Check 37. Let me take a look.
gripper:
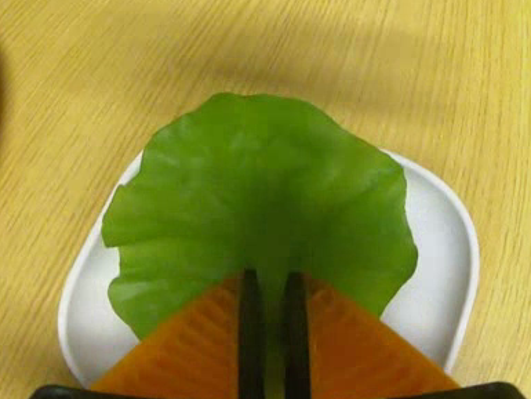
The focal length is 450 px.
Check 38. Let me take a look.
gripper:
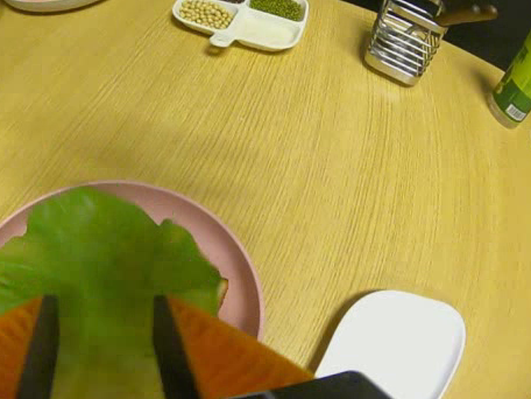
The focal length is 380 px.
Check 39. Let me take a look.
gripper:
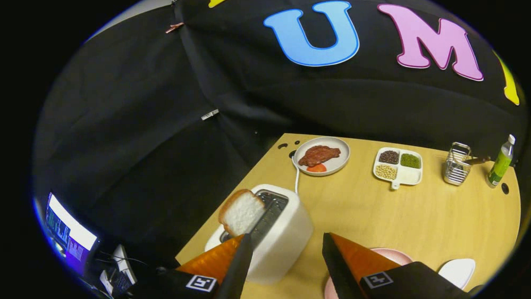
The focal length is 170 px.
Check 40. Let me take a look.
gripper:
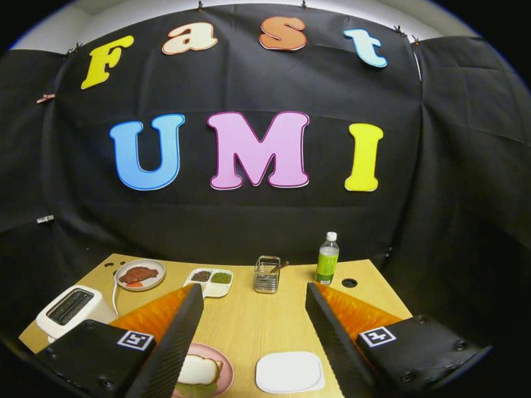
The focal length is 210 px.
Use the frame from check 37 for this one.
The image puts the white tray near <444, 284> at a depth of 6.5 inches.
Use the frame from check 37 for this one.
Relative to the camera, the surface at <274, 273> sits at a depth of 6.2 inches.
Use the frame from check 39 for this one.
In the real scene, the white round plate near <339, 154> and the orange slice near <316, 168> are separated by 4.2 inches, point to point.
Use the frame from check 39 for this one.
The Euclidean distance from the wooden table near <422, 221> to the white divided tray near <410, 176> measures 6.5 inches.
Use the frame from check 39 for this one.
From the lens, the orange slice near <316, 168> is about 21.8 inches away.
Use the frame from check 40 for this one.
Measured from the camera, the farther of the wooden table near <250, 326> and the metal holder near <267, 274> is the metal holder.
